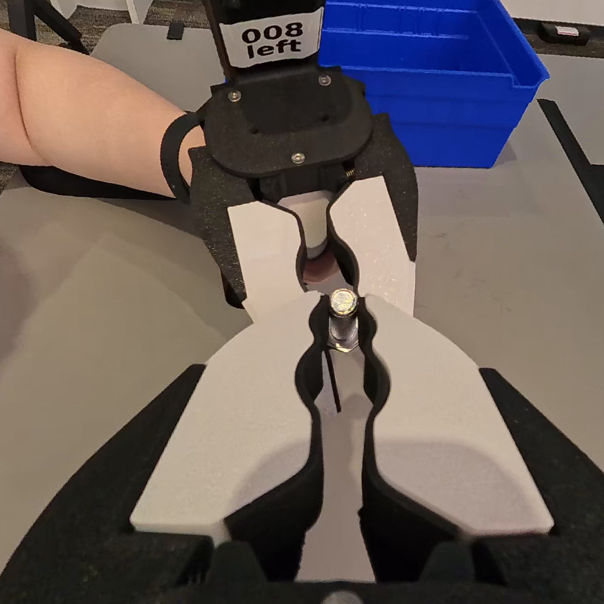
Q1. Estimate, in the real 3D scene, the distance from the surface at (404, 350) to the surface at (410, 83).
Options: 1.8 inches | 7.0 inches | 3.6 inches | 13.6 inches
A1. 13.6 inches

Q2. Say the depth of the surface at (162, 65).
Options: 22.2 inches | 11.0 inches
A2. 22.2 inches

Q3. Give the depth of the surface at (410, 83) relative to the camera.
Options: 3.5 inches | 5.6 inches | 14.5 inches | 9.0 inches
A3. 14.5 inches

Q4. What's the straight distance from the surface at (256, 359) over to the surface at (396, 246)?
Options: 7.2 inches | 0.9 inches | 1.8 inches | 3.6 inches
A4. 3.6 inches

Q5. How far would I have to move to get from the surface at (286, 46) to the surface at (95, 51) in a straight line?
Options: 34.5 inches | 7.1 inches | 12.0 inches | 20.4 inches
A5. 20.4 inches

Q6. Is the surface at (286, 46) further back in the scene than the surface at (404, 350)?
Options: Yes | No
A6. Yes

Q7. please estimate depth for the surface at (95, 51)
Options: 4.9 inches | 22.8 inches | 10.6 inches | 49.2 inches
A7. 22.8 inches

